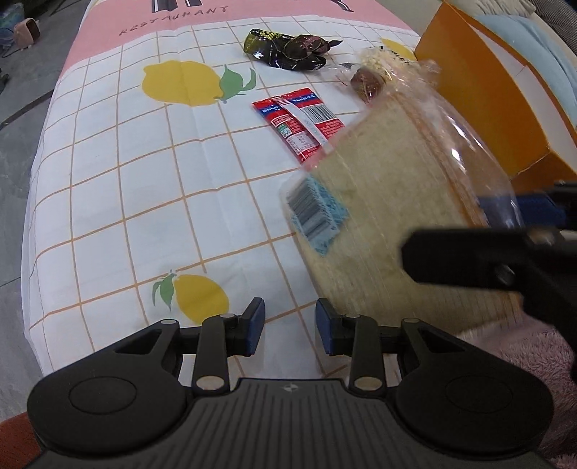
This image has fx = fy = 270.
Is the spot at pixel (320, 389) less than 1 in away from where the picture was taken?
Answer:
no
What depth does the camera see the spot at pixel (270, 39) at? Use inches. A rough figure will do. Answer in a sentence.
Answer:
Relative to the camera, the spot at pixel (270, 39) sits at a depth of 9 in.
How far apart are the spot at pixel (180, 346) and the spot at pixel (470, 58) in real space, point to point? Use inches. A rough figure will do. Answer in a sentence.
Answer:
As the crow flies, the spot at pixel (180, 346) to the spot at pixel (470, 58) is 14 in.
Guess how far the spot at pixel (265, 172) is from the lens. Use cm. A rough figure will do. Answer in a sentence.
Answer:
Along the camera's viewing axis, the spot at pixel (265, 172) is 20 cm out.
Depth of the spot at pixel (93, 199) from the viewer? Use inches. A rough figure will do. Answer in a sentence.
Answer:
Along the camera's viewing axis, the spot at pixel (93, 199) is 6 in out.
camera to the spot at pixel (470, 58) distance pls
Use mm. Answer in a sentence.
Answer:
The range from the camera to the spot at pixel (470, 58) is 196 mm.
